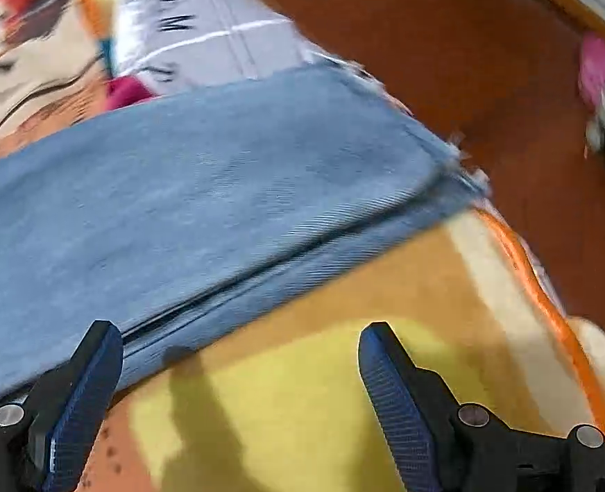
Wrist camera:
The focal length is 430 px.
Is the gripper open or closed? The gripper is open.
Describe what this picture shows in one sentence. An open black gripper is held above a folded piece of blue denim with frayed edges, lying on a colorful printed cloth beside a reddish-brown surface.
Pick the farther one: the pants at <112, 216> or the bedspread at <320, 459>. The pants.
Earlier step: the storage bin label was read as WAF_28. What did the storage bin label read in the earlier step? The storage bin label read WAF_28.
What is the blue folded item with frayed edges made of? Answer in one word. Denim
